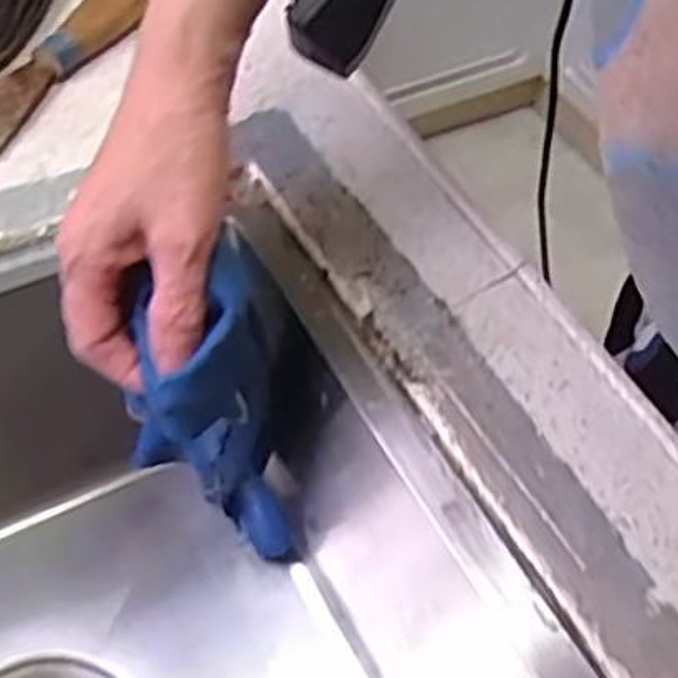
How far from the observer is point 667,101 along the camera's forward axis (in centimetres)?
26.8

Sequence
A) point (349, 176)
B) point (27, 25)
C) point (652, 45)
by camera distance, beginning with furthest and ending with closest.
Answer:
point (27, 25)
point (349, 176)
point (652, 45)

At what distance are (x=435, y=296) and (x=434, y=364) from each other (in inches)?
1.55

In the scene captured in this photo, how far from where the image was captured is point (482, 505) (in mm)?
388

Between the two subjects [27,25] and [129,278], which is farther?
[27,25]

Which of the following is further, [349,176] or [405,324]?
[349,176]

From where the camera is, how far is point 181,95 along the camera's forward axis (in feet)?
1.142

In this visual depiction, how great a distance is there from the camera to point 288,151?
0.505m

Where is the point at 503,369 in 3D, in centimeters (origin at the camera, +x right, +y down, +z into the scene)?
(7.2, 1.3, 42.8)

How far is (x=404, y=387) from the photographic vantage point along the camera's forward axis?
1.377 ft

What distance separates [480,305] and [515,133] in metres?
1.468

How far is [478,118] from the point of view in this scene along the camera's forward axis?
6.245 ft

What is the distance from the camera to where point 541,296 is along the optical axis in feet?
1.490

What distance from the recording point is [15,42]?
54.2 cm

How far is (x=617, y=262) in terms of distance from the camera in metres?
1.617

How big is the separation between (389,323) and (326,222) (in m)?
0.068

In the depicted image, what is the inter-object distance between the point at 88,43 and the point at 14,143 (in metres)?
0.085

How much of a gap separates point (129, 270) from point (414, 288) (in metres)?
0.140

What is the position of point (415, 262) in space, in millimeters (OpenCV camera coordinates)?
(37, -37, 465)

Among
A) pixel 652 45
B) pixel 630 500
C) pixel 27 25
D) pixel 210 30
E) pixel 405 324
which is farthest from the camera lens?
pixel 27 25

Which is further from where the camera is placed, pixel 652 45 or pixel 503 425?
pixel 503 425

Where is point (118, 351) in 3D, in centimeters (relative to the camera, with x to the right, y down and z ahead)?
(-8.8, 0.5, 38.8)

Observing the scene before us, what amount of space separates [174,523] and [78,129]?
246 mm
